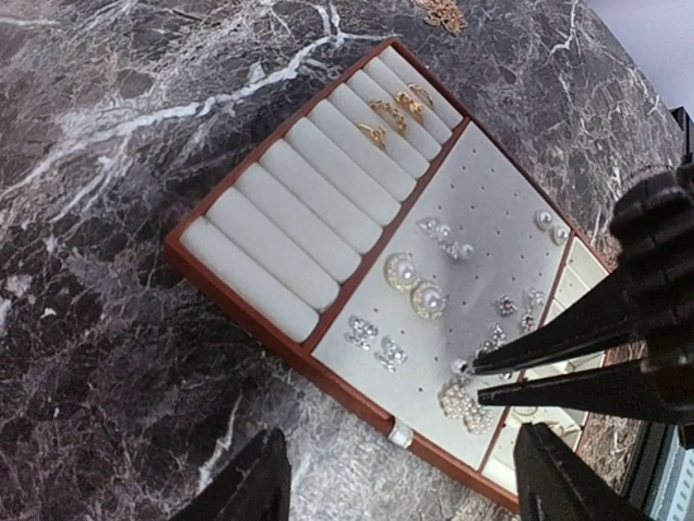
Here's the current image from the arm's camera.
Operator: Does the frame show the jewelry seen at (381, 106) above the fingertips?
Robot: Yes.
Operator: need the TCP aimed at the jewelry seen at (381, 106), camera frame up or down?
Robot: Up.
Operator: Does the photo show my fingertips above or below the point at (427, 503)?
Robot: Above.
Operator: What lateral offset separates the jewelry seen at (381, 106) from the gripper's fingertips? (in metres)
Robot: Left: 0.009 m.
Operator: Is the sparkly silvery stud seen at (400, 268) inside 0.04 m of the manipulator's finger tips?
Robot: No.
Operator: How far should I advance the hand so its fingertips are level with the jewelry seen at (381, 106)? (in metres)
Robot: About 0.136 m.
